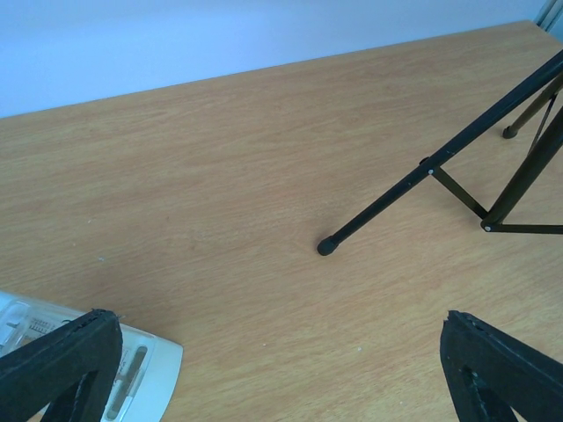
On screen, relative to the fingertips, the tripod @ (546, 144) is higher.
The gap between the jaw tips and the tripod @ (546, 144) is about 34.4 cm.
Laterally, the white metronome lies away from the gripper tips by 11.3 cm left.
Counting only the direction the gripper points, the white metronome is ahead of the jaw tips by 13.7 cm.
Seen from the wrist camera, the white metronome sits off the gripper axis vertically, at 17.6 cm down.
